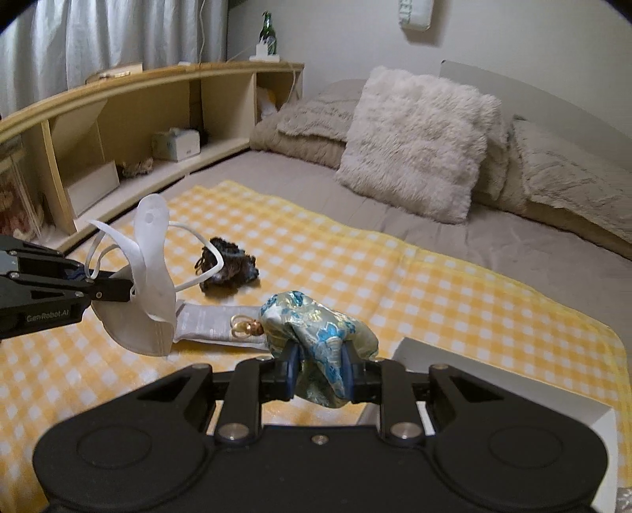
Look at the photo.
A string stretched from the point at (x=390, y=395) to the point at (x=523, y=386) would measure 29.9cm.
The point at (x=315, y=88) appears at a camera distance of 106.4cm.
In this image, the depth of the point at (x=92, y=128) is roughly 49.9cm.
Measured in 3D, the distance from the point at (x=311, y=335) to the point at (x=92, y=128) is 79.0cm.
The camera depth at the point at (x=390, y=395) is 7.1cm.
